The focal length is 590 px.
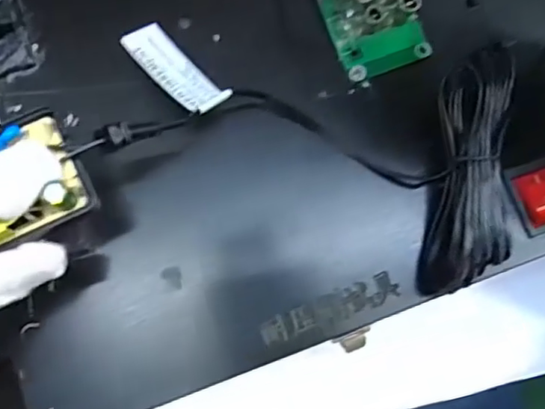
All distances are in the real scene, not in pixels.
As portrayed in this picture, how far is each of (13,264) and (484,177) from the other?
179 millimetres

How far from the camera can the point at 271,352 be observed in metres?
0.25

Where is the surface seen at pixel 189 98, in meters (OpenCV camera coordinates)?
(-0.033, -0.042, 0.229)

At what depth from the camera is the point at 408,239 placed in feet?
0.85

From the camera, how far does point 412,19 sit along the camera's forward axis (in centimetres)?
27.3

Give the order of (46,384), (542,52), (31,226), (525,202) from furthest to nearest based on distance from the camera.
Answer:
(542,52) → (525,202) → (46,384) → (31,226)

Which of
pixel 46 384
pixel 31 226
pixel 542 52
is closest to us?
pixel 31 226

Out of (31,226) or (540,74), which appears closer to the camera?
(31,226)

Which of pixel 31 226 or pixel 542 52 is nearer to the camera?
pixel 31 226

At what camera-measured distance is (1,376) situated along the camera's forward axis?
23.5cm

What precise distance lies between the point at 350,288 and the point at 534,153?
0.13 metres

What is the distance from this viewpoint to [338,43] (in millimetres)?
270

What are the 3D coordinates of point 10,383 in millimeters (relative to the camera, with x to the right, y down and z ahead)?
(-105, 72, 235)

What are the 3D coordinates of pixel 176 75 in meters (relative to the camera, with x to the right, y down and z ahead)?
(-0.038, -0.052, 0.234)

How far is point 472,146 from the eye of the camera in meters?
0.24

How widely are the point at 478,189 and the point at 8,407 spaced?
0.677ft

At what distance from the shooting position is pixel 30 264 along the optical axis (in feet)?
0.64

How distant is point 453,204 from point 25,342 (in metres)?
0.18

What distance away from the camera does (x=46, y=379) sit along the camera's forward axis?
0.782ft

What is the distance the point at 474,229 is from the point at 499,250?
1.2 centimetres

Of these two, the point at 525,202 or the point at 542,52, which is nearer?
the point at 525,202

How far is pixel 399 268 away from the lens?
25.5 centimetres

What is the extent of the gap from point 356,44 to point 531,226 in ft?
0.36
